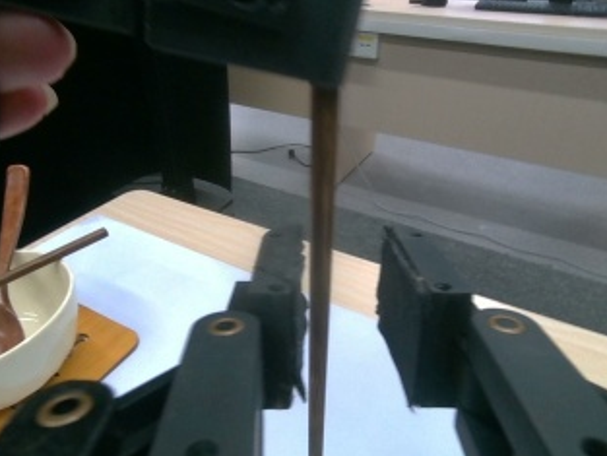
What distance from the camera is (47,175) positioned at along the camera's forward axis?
1215mm

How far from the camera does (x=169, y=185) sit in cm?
163.9

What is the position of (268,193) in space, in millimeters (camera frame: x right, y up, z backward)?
(-155, 156, -1886)

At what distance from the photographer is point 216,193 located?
183.4cm

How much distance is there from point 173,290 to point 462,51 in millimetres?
1281

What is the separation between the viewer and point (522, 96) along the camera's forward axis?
130.9 cm

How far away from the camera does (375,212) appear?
1774mm

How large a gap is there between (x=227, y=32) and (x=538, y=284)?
1.563 m

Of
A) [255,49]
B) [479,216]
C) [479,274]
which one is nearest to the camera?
[255,49]

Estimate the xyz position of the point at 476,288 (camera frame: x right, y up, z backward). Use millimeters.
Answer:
(568, -198, -1383)

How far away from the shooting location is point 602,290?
1.377m

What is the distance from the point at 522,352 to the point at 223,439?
0.143 ft

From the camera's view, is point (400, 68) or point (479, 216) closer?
point (400, 68)

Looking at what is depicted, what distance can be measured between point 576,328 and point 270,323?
0.396 meters

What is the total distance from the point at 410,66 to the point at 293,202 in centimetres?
71.5

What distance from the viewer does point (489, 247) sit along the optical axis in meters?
1.581

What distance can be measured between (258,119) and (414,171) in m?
1.089

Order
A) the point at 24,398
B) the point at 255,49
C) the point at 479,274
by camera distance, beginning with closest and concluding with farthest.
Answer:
the point at 255,49 → the point at 24,398 → the point at 479,274

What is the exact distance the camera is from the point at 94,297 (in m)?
0.376

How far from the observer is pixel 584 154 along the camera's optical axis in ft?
4.325

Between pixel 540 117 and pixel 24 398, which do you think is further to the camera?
pixel 540 117

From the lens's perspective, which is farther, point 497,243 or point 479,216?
point 479,216

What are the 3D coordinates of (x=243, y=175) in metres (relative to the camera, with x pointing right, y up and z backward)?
(-0.288, 0.251, -2.031)
